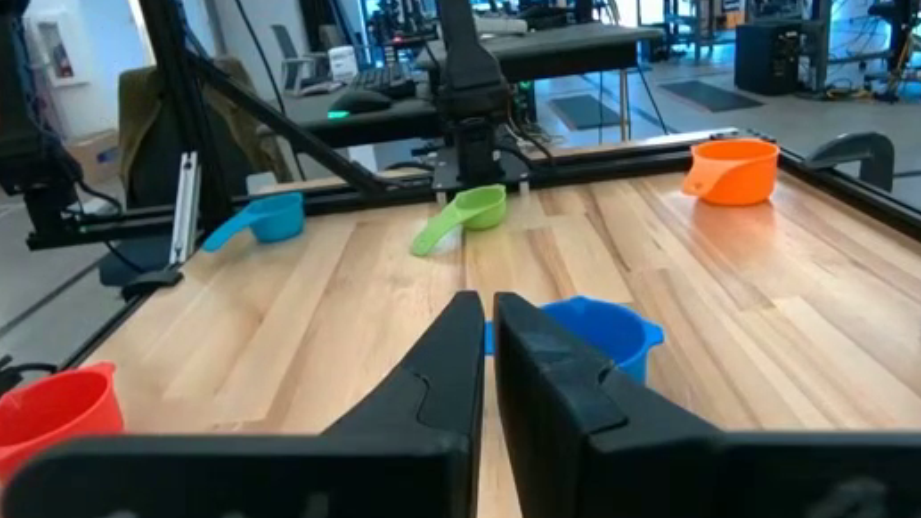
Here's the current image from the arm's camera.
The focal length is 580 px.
[INFO] lateral correction for the blue cup near (603,323): right
[INFO] the red cup near (0,438) left/right of gripper: left
[INFO] TCP to the blue cup near (603,323) along tool axis: 23 cm
